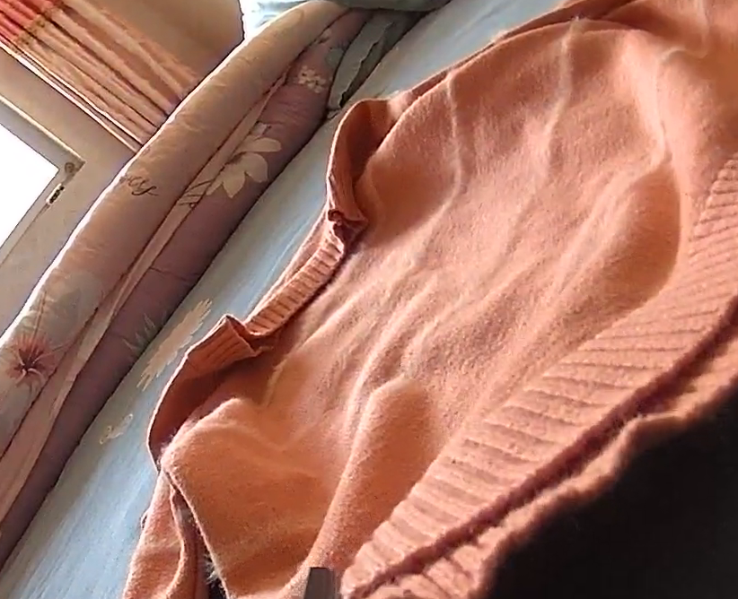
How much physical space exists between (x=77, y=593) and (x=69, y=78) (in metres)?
2.249

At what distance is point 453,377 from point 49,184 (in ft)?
8.343

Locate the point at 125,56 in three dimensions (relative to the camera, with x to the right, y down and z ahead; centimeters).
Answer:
(-90.5, -96.6, 233.7)

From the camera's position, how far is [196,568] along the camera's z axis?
326mm

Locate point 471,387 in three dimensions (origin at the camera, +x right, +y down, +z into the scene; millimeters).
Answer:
(45, 38, 289)

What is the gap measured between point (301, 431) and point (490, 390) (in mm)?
159

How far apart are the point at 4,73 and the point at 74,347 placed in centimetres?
192.0

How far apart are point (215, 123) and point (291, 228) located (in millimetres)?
436

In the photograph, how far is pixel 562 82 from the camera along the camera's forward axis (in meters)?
0.387

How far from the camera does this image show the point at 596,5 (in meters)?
0.399

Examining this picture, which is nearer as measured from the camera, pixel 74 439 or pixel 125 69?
pixel 74 439

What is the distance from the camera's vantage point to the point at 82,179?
8.015ft

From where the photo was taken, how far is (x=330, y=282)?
517 millimetres

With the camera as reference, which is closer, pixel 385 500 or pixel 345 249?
pixel 385 500

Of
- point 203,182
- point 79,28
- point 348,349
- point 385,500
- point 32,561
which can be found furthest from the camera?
point 79,28

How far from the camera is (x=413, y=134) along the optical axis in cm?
47.7

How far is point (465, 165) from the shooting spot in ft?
1.472

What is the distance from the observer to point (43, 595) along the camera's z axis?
0.609 meters

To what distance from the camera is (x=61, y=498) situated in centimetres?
82.4

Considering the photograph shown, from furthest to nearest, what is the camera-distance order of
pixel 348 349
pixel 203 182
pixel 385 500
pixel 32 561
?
pixel 203 182 → pixel 32 561 → pixel 348 349 → pixel 385 500

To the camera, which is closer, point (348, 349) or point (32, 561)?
point (348, 349)

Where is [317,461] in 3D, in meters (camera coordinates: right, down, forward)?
(-0.028, 0.087, 0.353)

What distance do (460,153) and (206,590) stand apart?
0.320 m
